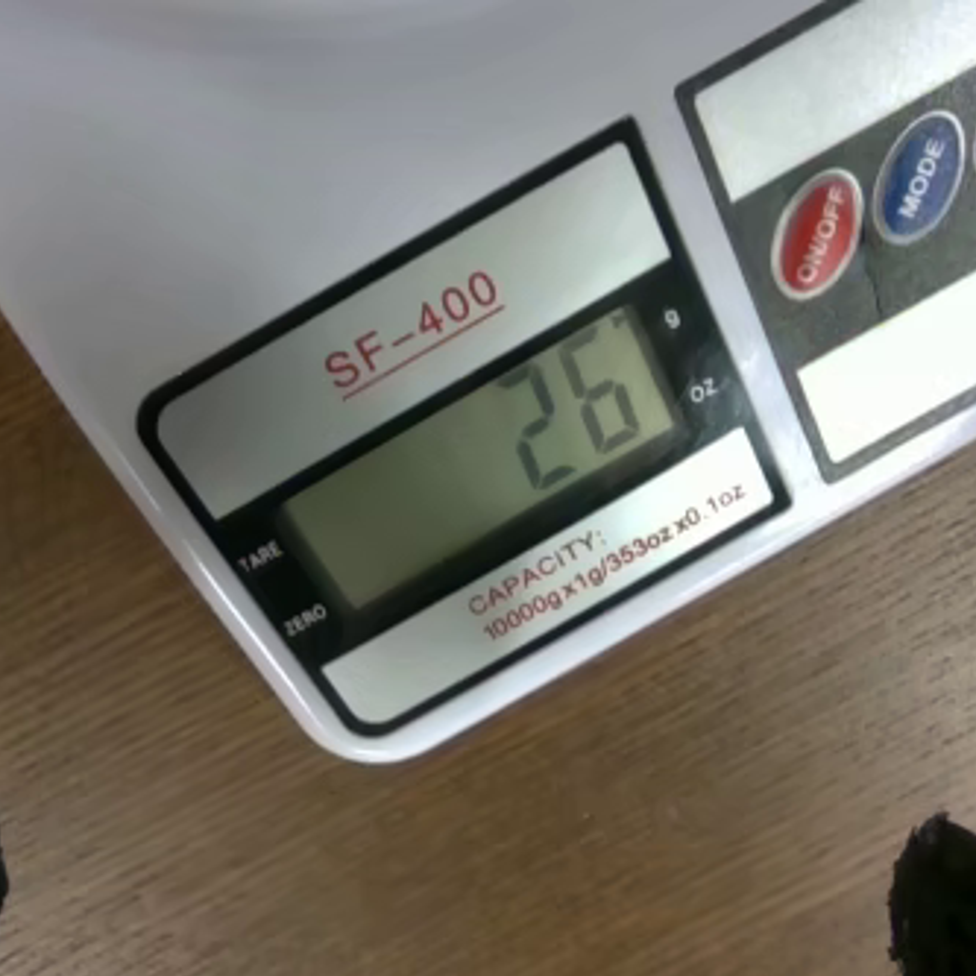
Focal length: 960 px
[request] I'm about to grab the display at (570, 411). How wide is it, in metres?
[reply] 0.017 m
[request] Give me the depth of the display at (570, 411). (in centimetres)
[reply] 12.1 cm
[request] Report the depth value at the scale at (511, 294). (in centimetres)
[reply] 11.4 cm
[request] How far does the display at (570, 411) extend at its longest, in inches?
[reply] 1.9 in
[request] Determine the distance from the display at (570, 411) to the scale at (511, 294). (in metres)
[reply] 0.017 m
